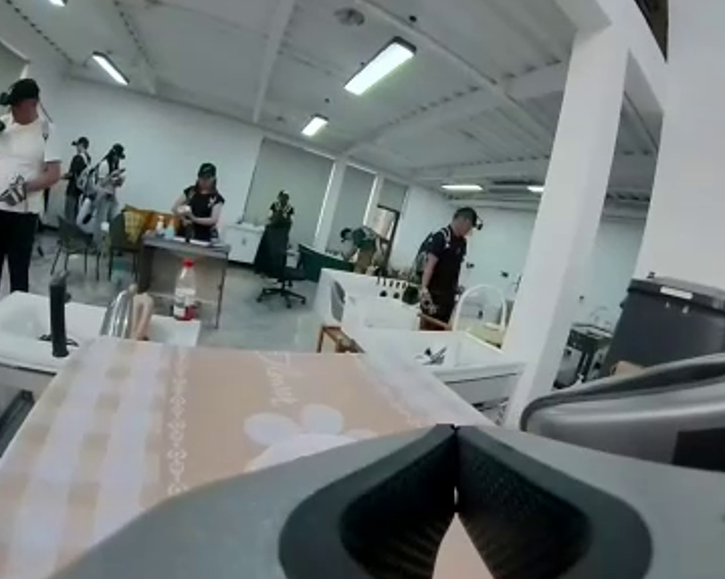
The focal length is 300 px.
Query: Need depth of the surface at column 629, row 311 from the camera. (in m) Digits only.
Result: 0.98
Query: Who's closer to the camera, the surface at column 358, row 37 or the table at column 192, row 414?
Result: table at column 192, row 414
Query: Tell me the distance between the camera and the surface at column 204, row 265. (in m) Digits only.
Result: 3.04
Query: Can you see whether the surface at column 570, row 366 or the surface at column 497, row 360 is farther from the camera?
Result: surface at column 570, row 366
